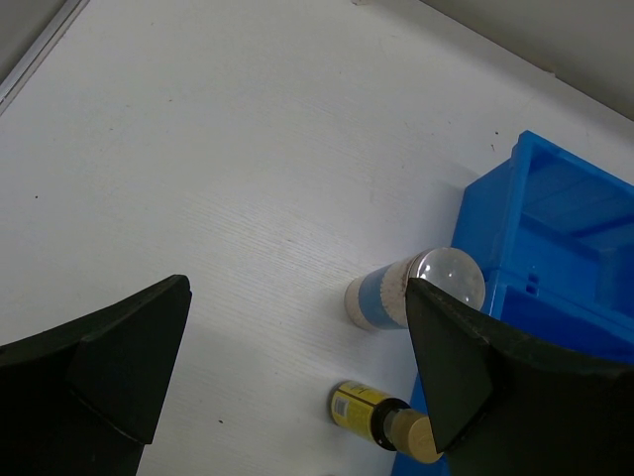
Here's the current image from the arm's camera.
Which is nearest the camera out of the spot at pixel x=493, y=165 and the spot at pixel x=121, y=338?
The spot at pixel x=121, y=338
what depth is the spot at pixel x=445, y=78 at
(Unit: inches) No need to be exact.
21 in
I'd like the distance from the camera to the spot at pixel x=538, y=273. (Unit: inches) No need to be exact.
19 in
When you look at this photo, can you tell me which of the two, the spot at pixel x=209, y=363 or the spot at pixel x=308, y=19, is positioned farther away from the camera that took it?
The spot at pixel x=308, y=19
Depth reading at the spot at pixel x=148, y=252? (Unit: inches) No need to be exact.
15 in
